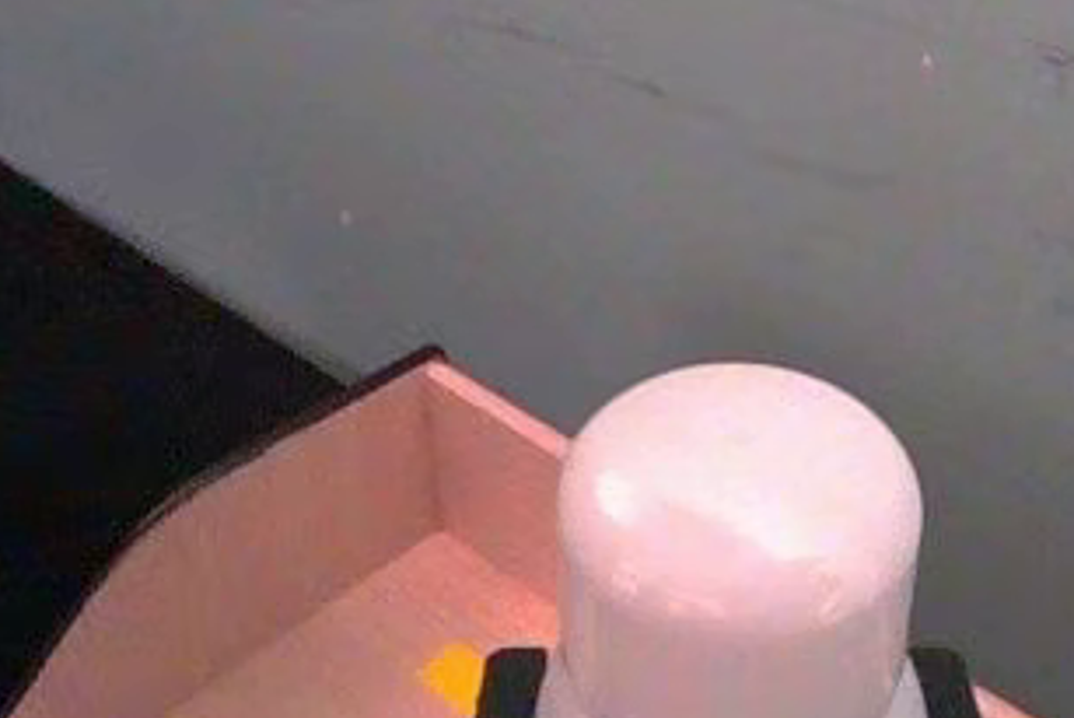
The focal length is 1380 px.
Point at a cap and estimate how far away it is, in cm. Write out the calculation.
Pixel: (743, 513)
Edge pixels: (564, 572), (911, 572)
Apparent size = 911 - 564 = 347 px
Actual size ≈ 3.1 cm
Depth = focal length * actual size / apparent size = 1380 * 3.1 / 347 = 12.3 cm
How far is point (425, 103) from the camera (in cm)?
45.7
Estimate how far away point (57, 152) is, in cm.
68.0
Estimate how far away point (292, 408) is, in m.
0.554
